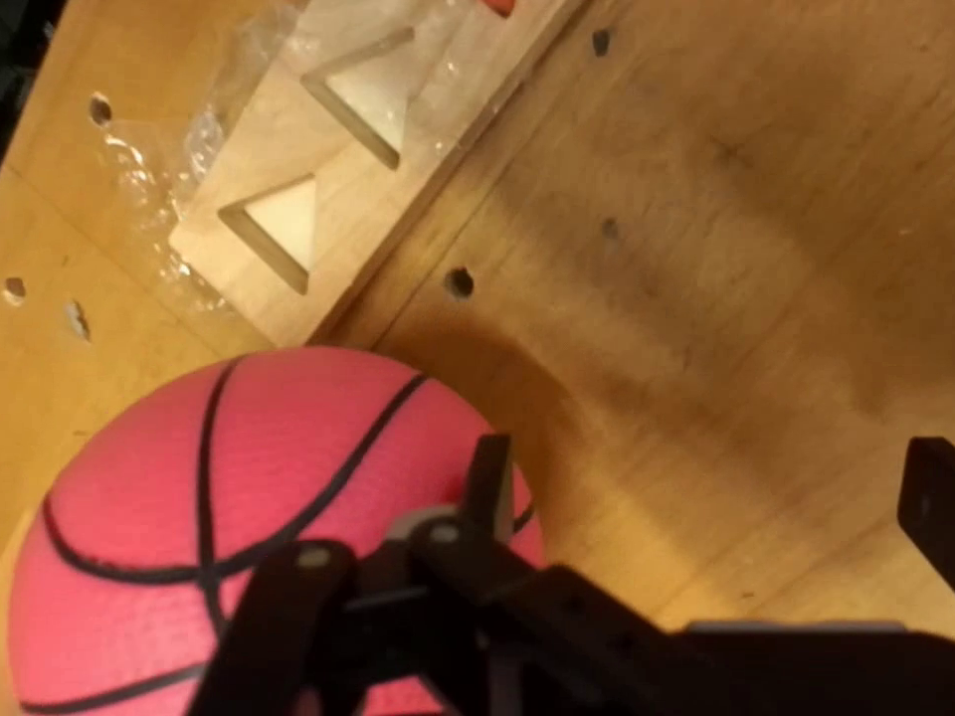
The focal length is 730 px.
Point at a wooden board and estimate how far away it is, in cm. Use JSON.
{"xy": [331, 190], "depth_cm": 20.0}
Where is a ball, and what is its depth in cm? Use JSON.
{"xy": [272, 447], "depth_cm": 15.3}
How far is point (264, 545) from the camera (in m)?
0.142
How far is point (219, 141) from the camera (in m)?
0.220
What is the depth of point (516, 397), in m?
0.221
